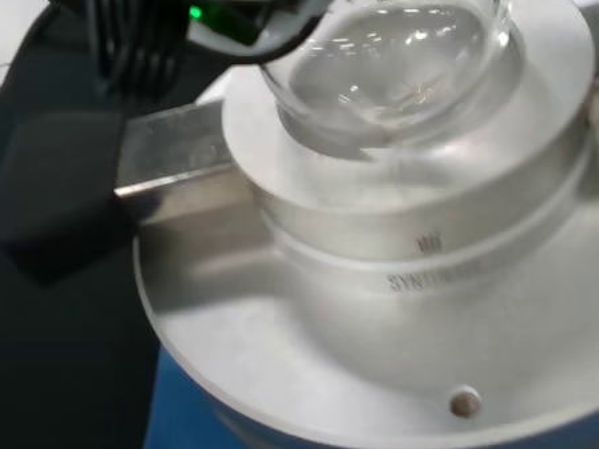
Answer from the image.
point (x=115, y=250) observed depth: 0.190 metres
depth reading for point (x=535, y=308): 0.160 metres
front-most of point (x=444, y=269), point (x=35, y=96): point (x=444, y=269)
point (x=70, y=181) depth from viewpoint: 0.184 metres
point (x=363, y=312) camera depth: 0.170 metres
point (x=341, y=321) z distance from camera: 0.170 metres
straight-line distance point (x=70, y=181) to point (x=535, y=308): 0.104 metres
